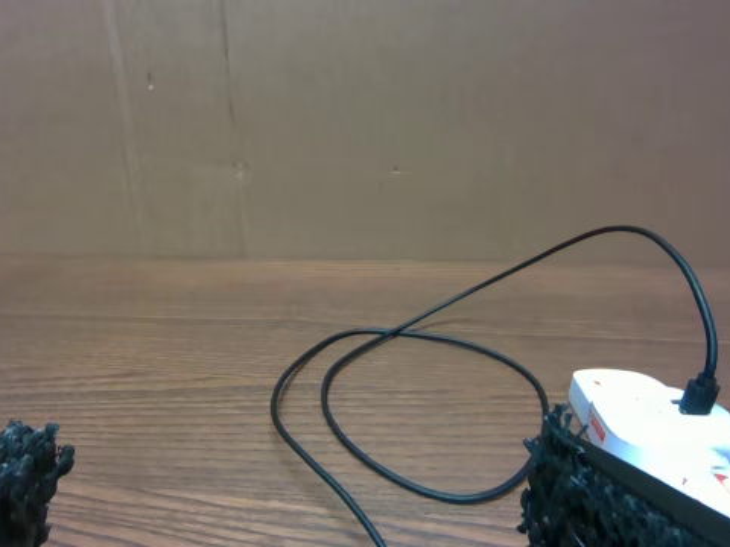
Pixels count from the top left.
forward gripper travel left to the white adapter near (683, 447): 5.0 inches
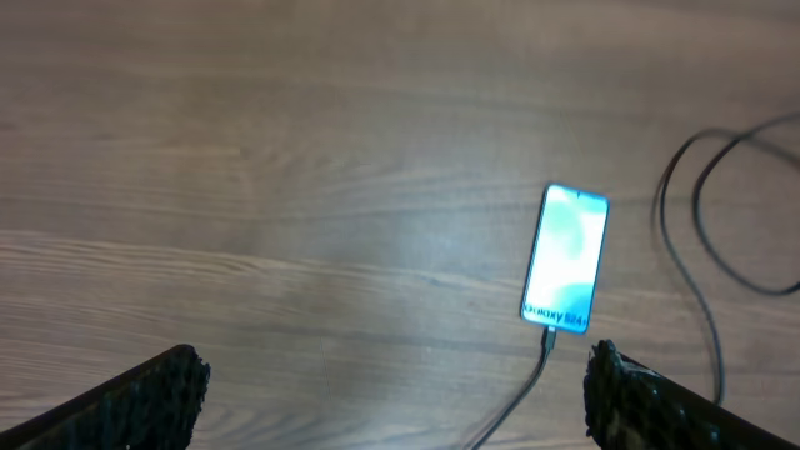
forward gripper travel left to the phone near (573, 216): 13.8 inches
